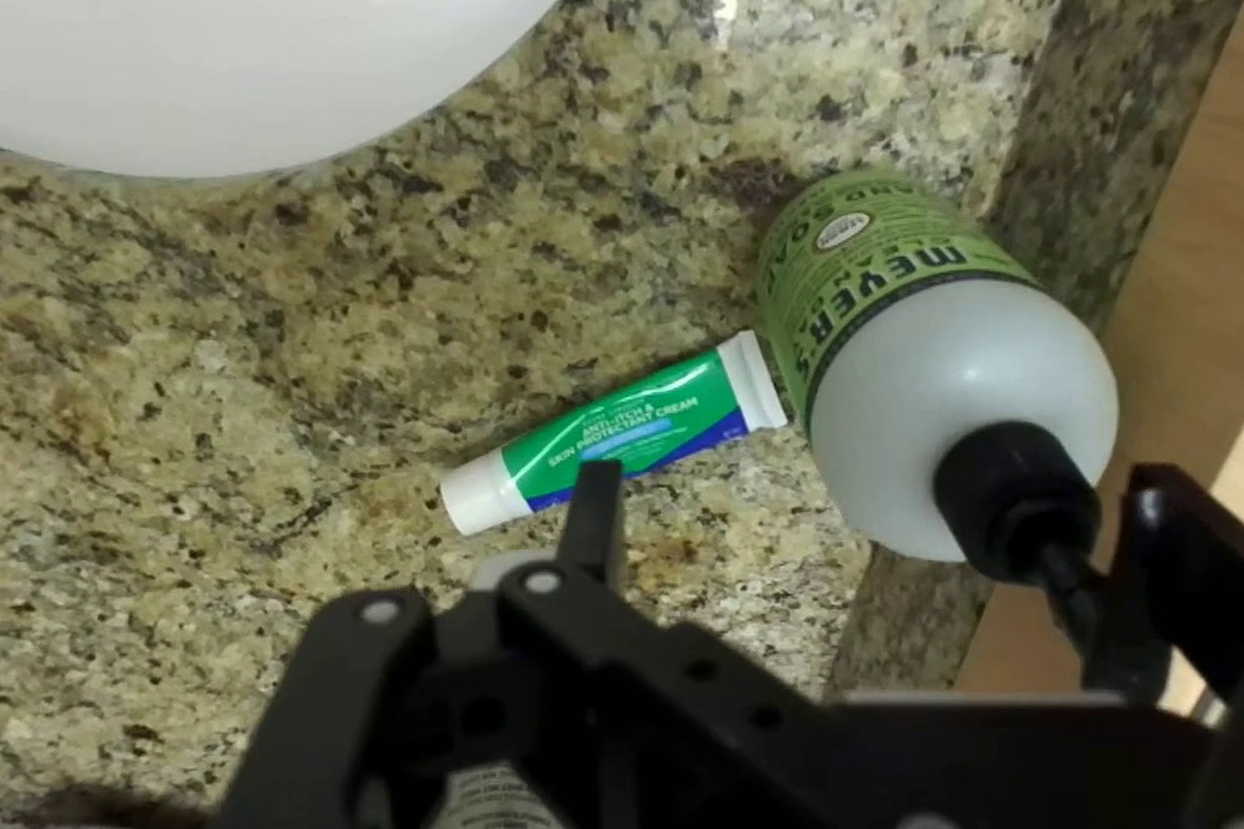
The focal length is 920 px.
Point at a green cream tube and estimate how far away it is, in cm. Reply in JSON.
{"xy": [705, 400], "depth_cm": 30.6}
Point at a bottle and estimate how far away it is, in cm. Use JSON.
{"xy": [943, 368], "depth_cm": 18.0}
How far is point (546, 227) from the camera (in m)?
0.285
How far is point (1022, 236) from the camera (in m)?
0.277
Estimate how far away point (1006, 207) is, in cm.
29.1
